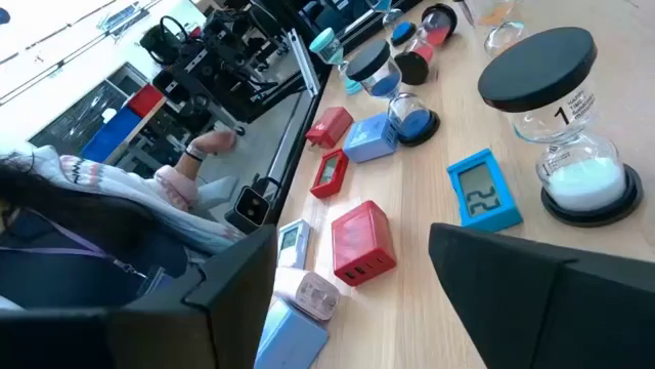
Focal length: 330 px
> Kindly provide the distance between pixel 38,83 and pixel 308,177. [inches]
118.2 in.
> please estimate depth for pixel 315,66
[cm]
71.3 cm.
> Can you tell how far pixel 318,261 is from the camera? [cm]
32.6 cm.
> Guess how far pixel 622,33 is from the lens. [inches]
10.0 in.
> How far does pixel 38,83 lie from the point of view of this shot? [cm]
245.6 cm.
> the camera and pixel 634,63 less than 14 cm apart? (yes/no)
No.
